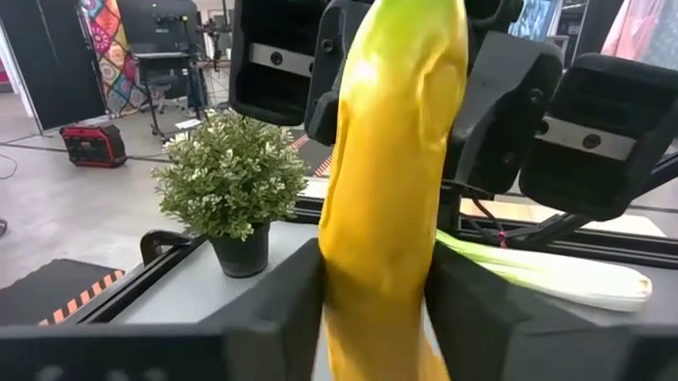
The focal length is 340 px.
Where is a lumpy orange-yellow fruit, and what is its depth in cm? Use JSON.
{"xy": [404, 79], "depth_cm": 7.5}
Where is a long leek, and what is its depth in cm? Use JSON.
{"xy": [594, 284], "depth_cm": 40.1}
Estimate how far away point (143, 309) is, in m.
0.415
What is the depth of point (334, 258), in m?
0.090
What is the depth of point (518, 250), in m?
0.508
